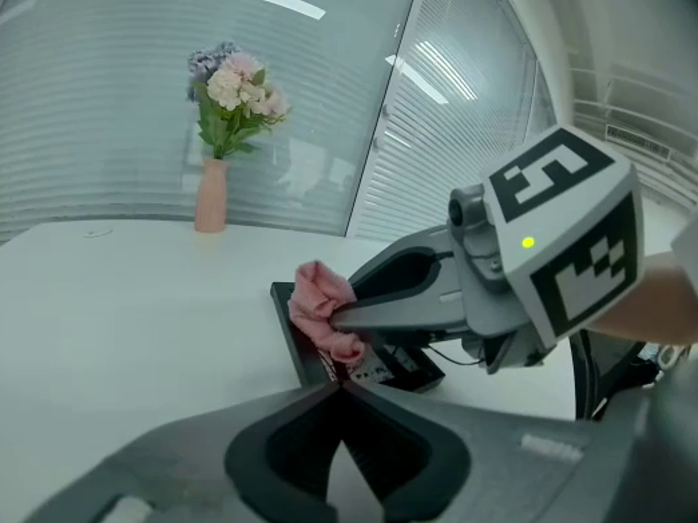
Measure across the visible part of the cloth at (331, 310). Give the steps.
True size ≈ 5.0 cm
Endpoints: (306, 335), (352, 291)
Size in the image = √((352 - 306)² + (335 - 291)²) = 64 px
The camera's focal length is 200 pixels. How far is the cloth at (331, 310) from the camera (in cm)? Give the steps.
Depth = focal length × true size / size in the image = 200 × 5.0 / 64 = 15.6 cm
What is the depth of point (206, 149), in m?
0.329
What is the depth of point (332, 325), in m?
0.150
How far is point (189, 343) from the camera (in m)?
0.124
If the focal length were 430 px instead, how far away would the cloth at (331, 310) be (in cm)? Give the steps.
Depth = focal length × true size / size in the image = 430 × 5.0 / 64 = 33.6 cm
